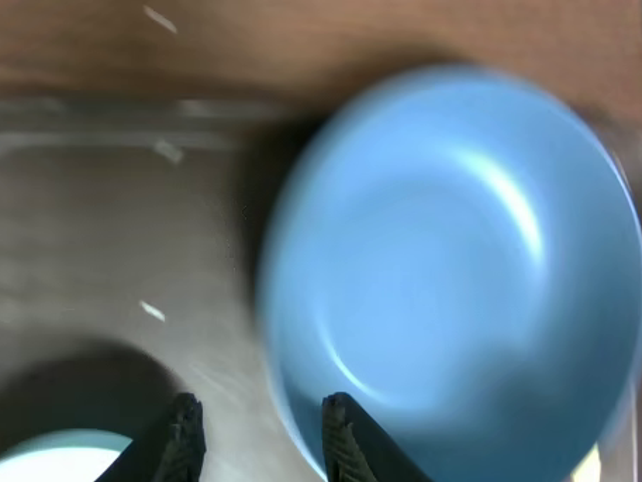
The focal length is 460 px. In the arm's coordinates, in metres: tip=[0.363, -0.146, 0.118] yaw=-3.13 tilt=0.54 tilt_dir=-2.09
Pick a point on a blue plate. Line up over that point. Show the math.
Blue plate: pixel (456, 296)
Spot straight below the gripper: (178, 328)
Offset right in the image ≈ 0.151 m
Offset up in the image ≈ 0.013 m
Image right, in the arm's axes = (cos(yaw), sin(yaw)) = (cos(-3.13), sin(-3.13)) = (-1.000, -0.012)
Image up, in the arm's axes = (-sin(yaw), cos(yaw)) = (0.012, -1.000)
Move = offset right × image right + offset up × image up = 0.151 × (-1.000, -0.012) + 0.013 × (0.012, -1.000) = (-0.151, -0.015) m
Target = tip + move = (0.363, -0.146) + (-0.151, -0.015) = (0.212, -0.161) m
Distance to move = √((-0.151)² + (-0.015)²) = 0.152 m
Lined up before the move (within 0.02 m)? 0.152 ≥ 0.02, so no
